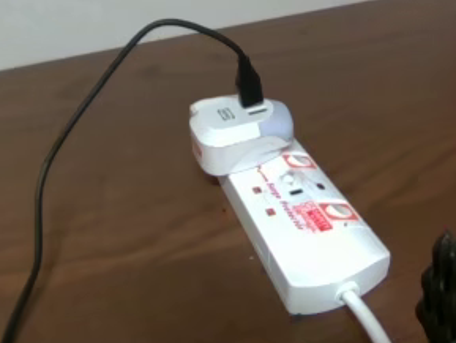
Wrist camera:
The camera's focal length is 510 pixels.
How wide does the hand have to open to take the white plug block seen at (321,252) (millimetres)?
Approx. 63 mm
Let me know the depth of the white plug block seen at (321,252). Answer in millimetres.
Approx. 281 mm
